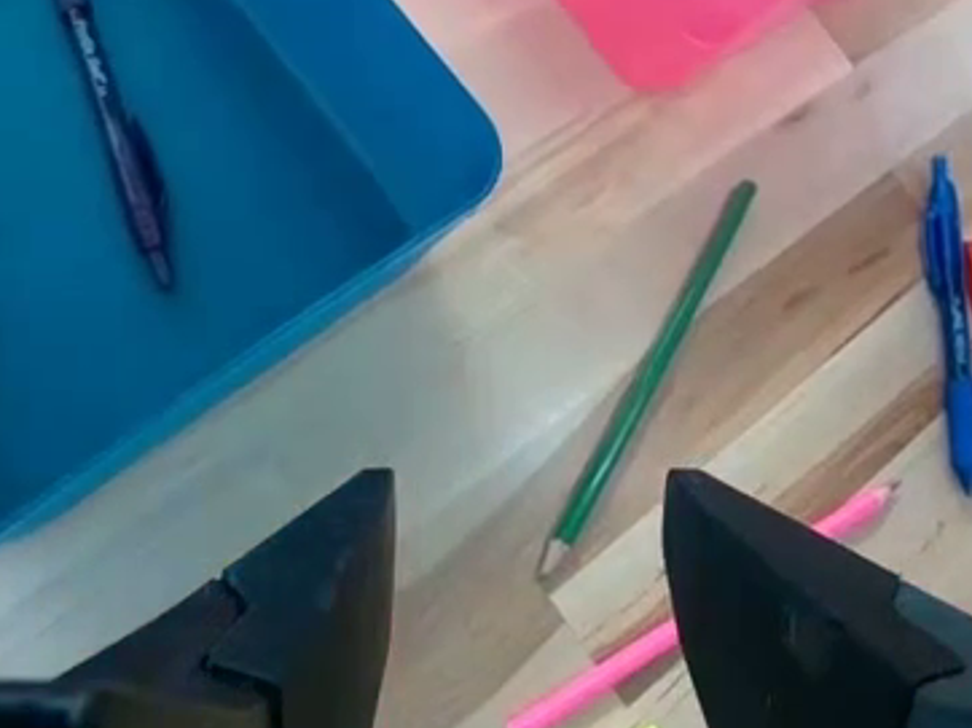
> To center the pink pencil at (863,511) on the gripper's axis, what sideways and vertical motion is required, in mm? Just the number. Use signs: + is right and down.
(136, 106)
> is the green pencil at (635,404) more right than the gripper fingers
yes
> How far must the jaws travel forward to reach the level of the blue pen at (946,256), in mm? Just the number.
255
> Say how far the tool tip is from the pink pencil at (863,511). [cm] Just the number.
25.3
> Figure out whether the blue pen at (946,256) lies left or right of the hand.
right
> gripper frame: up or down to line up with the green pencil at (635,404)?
down
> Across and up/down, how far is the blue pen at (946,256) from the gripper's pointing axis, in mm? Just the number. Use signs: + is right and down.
(188, 25)
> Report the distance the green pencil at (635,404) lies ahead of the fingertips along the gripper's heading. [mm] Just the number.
188
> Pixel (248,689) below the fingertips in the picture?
yes
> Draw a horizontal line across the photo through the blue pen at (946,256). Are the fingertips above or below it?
below
